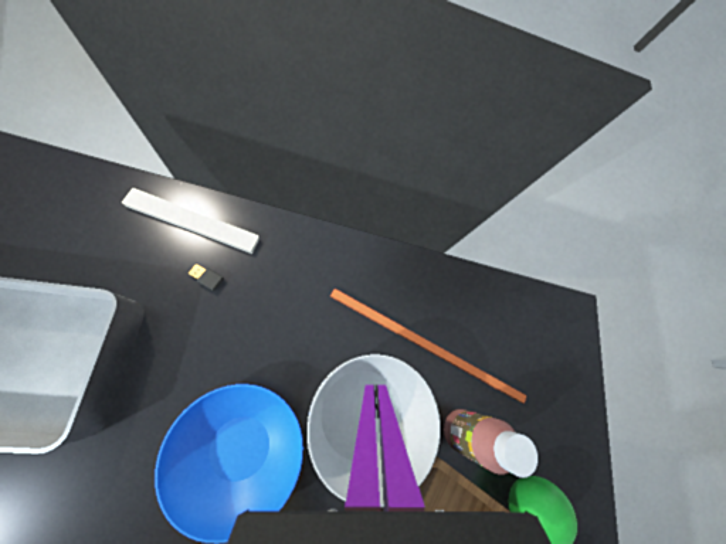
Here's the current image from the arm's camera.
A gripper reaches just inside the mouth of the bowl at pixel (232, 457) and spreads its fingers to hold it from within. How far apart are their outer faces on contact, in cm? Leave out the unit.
11.3
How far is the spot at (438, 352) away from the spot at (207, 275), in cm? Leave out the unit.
27.2
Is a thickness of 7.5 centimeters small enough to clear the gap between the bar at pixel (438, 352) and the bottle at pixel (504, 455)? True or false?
False
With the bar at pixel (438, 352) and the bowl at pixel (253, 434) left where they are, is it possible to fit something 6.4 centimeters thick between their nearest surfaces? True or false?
True
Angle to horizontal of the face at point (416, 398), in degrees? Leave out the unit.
77
